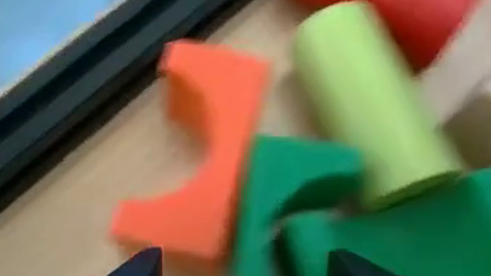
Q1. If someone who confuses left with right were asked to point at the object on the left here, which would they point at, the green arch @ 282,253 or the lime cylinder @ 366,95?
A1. The lime cylinder

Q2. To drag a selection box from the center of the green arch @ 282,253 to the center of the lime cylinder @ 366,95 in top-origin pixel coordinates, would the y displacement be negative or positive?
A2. Negative

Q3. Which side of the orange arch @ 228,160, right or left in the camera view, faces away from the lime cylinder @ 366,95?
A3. Left

